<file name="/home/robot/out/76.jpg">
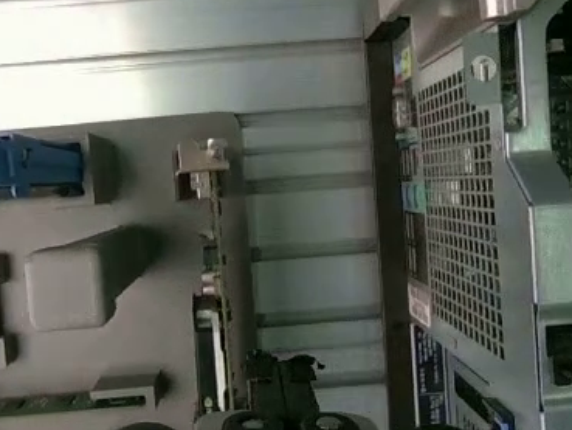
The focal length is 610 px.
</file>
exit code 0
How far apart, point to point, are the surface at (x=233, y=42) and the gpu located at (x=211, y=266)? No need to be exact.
About 142 mm.
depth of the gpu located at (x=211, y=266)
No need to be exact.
About 291 mm.
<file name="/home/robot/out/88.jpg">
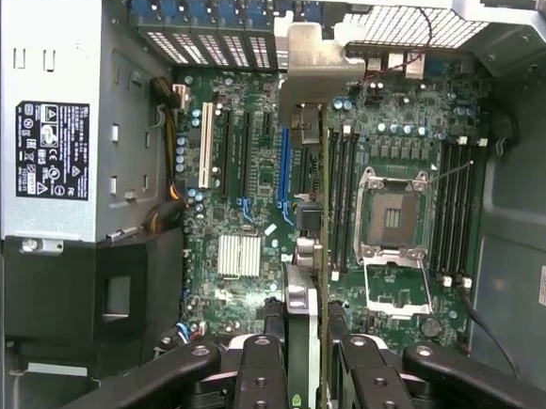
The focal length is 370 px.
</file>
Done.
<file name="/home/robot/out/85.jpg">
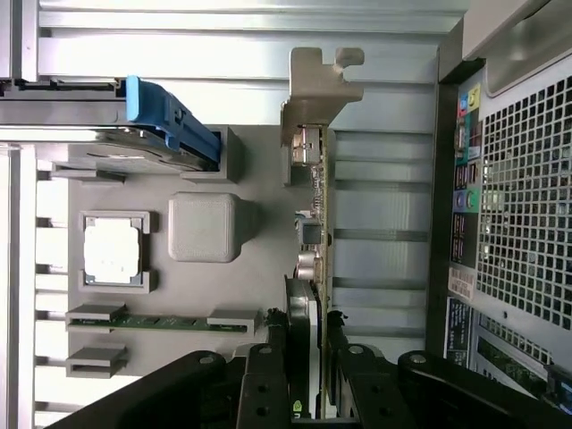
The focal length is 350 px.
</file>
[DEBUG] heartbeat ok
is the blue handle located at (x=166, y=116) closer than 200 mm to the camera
Yep.
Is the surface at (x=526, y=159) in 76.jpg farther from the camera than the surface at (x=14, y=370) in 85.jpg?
Nope.
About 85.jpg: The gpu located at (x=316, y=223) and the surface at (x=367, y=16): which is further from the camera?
The surface at (x=367, y=16).
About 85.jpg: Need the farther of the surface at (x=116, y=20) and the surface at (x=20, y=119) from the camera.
The surface at (x=116, y=20).
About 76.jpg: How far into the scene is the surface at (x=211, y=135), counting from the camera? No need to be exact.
About 355 mm.
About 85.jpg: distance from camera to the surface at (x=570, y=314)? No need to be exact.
About 148 mm.
